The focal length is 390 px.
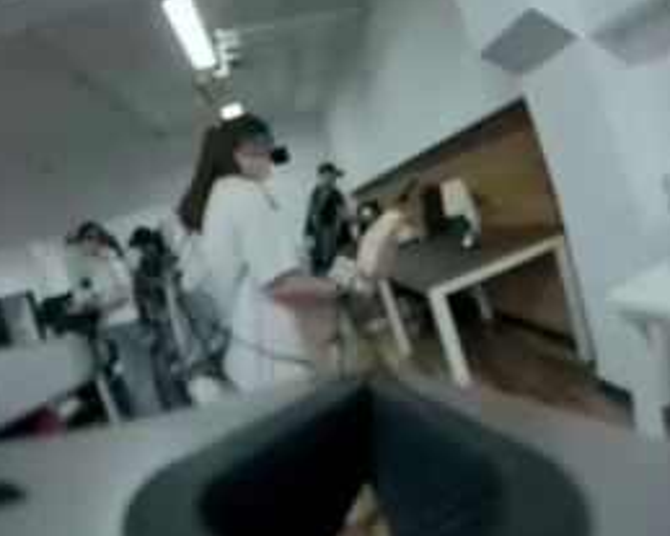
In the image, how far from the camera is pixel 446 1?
1.755 m

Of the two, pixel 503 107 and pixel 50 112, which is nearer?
pixel 503 107

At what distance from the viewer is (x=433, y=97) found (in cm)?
234.7

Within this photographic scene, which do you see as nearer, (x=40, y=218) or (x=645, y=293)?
(x=645, y=293)

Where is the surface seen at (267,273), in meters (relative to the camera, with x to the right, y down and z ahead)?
(-0.178, 0.016, 1.036)

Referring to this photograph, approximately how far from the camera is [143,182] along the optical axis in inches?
223.41

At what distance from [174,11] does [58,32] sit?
1280 mm

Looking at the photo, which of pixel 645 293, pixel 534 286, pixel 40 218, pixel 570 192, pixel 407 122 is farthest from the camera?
pixel 40 218

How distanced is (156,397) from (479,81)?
285.5cm

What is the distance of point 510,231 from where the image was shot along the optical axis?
209.9cm

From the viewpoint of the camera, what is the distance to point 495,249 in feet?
6.215

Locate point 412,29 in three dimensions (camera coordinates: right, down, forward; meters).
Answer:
(0.515, -1.585, 2.245)

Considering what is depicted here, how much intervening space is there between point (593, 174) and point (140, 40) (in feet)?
12.895

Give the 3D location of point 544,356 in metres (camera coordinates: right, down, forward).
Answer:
(1.204, 0.554, 2.121)

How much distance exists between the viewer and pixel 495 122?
1.978 meters

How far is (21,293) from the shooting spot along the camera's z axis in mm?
2257

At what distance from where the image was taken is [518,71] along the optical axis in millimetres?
1343

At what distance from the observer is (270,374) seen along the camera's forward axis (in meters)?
1.067

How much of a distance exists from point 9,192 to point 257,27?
469.9 cm

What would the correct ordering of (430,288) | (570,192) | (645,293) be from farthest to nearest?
(430,288) > (570,192) > (645,293)

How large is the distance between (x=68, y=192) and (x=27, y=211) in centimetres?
66.7

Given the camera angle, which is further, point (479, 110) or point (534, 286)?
point (534, 286)

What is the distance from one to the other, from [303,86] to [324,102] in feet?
1.582
